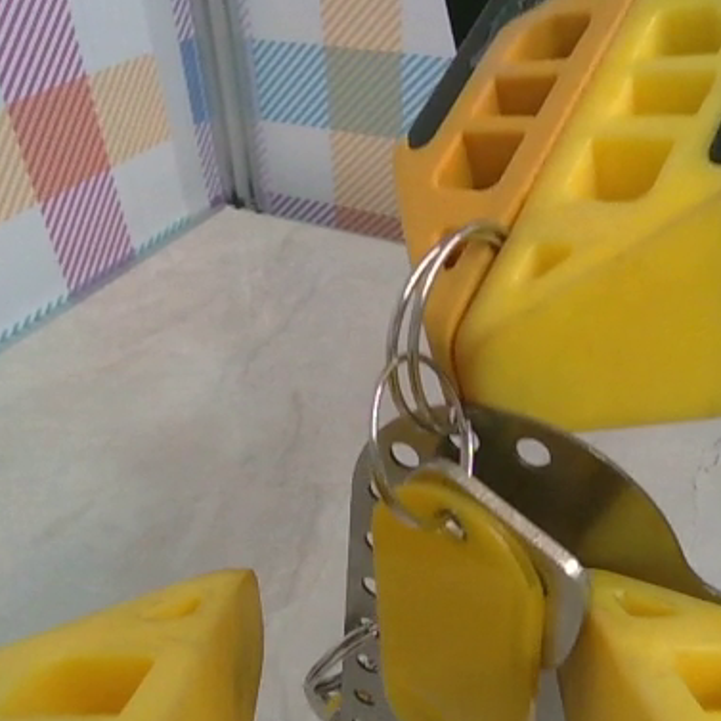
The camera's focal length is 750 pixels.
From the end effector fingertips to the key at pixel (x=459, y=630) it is 1 cm.
